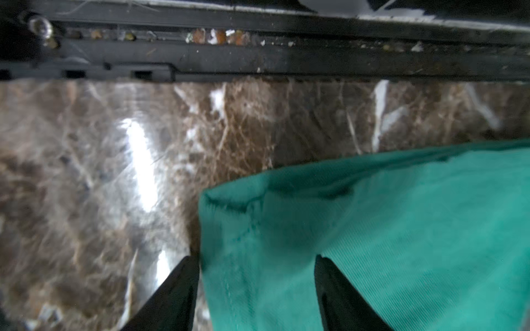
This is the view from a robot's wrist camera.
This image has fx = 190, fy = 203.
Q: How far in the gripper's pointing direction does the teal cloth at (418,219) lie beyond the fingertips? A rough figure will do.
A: about 2cm
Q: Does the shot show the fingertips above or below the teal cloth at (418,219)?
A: below
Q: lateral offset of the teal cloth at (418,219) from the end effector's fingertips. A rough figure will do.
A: 9cm to the right
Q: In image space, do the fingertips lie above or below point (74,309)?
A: above
